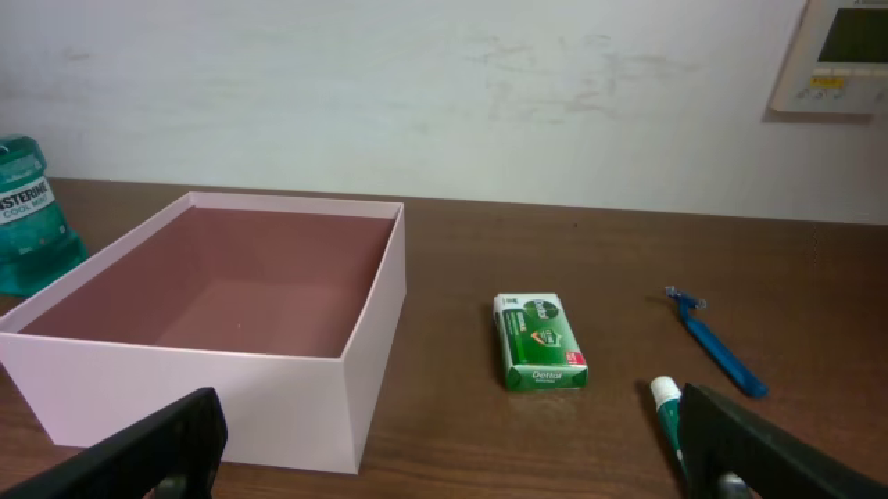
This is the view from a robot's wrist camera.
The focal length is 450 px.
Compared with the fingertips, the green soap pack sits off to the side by 7.2 cm to the right.
